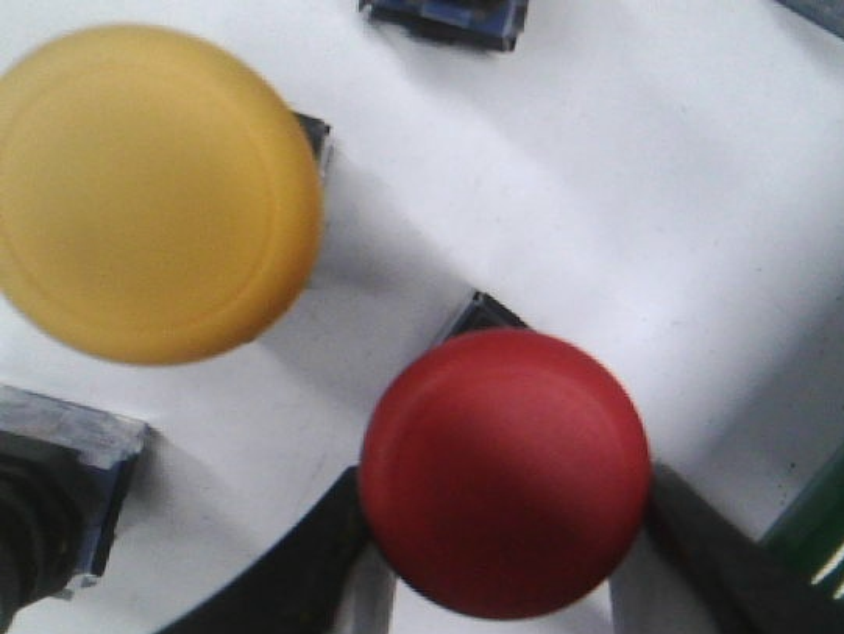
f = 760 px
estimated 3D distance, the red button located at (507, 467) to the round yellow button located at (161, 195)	2 inches
